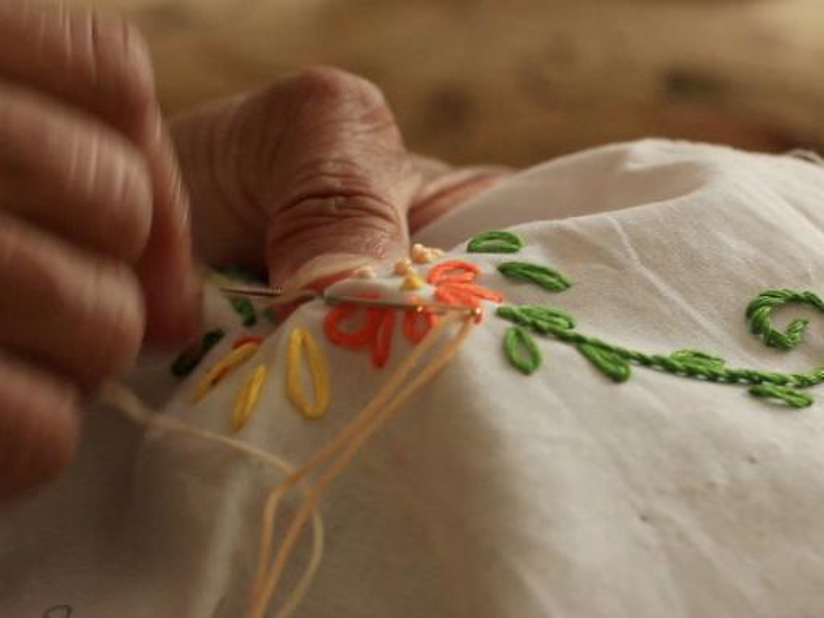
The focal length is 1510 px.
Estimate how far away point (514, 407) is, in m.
0.21
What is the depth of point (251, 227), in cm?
30.3
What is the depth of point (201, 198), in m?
0.31
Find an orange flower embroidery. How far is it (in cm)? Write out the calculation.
Position in the image: (414, 319)
Edge pixels: (332, 341), (482, 285)
Apparent size = √((482 - 332)² + (341 - 285)²) = 160 px
Actual size ≈ 2.4 cm
Distance from the camera = focal length · actual size / apparent size = 1510 · 2.4 / 160 = 22.6 cm
